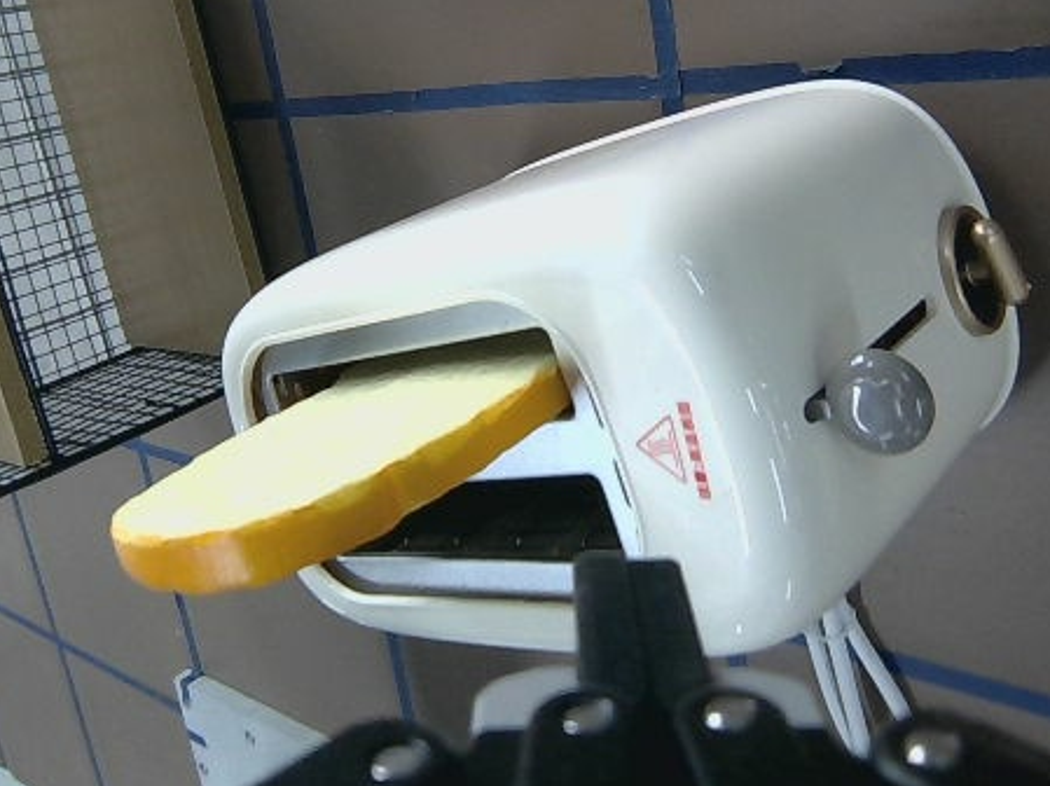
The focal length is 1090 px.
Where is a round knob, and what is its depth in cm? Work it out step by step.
Location: (882, 408)
Endpoints: (844, 365), (920, 441)
Apparent size = √((920 − 844)² + (441 − 365)²) = 107 px
True size ≈ 2.3 cm
Depth = focal length × true size ÷ apparent size = 1090 × 2.3 ÷ 107 = 23.4 cm
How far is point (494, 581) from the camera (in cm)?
32.7
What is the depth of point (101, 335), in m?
0.73
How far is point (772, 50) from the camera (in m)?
0.39
